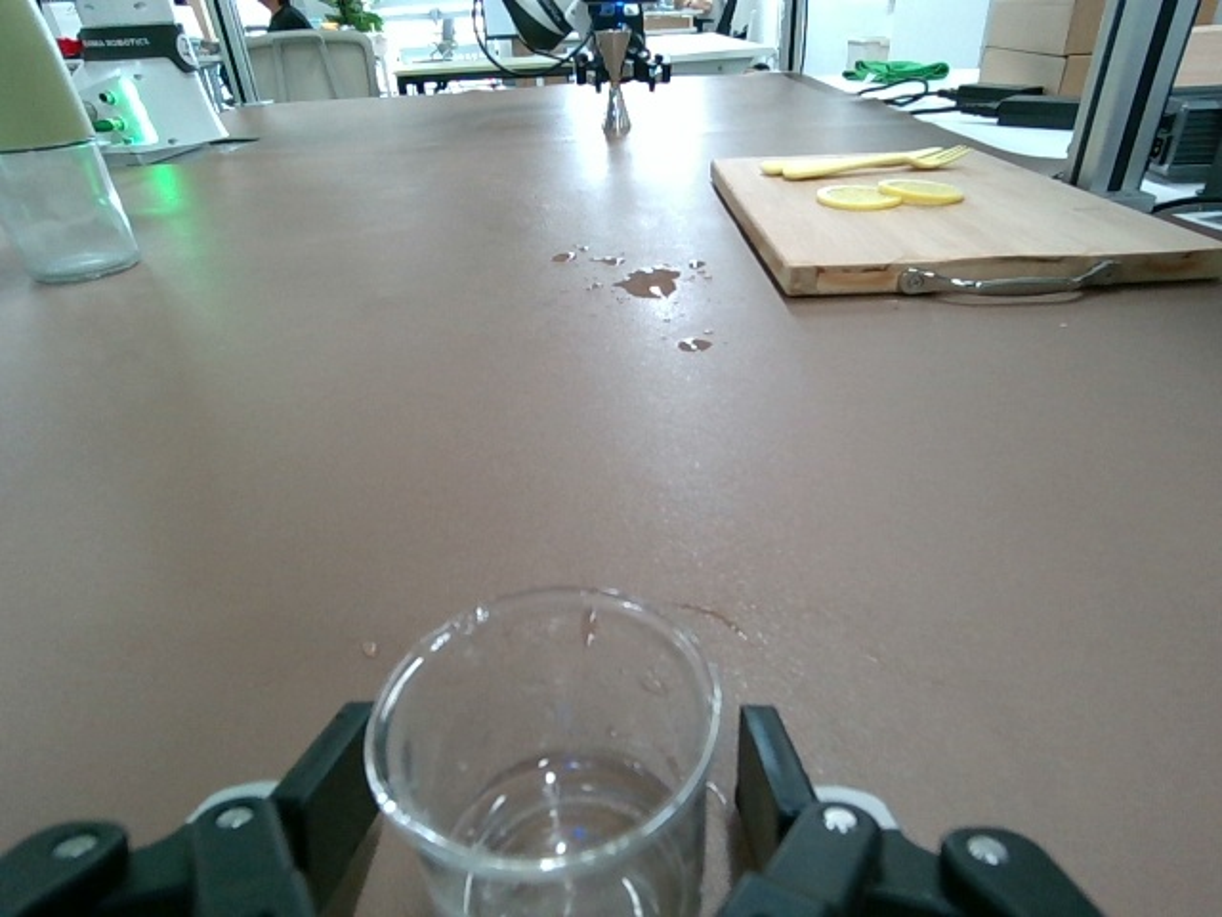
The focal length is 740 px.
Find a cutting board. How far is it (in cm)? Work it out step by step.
Location: (1024, 224)
Opposite edges: (741, 228), (1153, 215)
Apparent size = √((1153 - 741)² + (228 - 215)²) = 412 px
Actual size ≈ 24.9 cm
Distance from the camera = focal length · actual size / apparent size = 740 · 24.9 / 412 = 44.7 cm
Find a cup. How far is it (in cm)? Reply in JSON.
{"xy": [541, 740], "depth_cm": 15.5}
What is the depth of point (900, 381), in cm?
31.0
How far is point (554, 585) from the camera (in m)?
0.210
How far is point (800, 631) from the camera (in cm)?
19.0
